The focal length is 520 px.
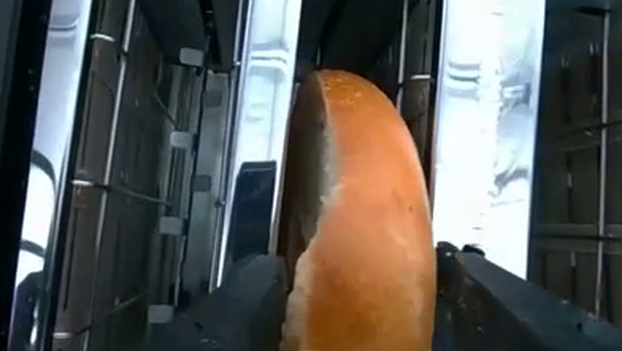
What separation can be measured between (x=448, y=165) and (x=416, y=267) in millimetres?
36

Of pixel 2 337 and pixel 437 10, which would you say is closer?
pixel 2 337

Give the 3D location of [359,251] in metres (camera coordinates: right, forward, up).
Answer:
(0.009, 0.093, -0.014)

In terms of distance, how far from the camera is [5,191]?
0.108 meters

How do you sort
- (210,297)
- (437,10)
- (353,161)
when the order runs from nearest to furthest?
1. (210,297)
2. (353,161)
3. (437,10)

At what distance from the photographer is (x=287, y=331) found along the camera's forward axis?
9.4 centimetres

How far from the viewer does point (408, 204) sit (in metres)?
0.098

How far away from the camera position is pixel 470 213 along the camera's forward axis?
0.395 ft

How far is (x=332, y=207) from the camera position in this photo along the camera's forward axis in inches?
3.77

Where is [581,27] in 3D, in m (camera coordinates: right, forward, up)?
(0.075, 0.139, 0.041)

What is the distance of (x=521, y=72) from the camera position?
12.5 cm

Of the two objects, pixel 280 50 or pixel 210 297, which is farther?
pixel 280 50

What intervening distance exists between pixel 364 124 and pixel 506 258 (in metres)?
0.048

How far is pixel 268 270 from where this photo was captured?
3.67 inches

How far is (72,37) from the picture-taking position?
0.111 meters

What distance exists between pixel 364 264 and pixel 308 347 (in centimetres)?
1.8

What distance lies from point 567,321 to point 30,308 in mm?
98

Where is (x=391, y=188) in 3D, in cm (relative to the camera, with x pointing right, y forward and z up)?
(1.5, 9.9, -0.2)

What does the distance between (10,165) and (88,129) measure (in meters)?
0.017

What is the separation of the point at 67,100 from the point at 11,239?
31 millimetres

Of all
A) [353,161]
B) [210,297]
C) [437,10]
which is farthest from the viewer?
[437,10]

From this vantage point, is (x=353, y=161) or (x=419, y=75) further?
(x=419, y=75)

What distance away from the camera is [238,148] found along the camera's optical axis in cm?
11.5
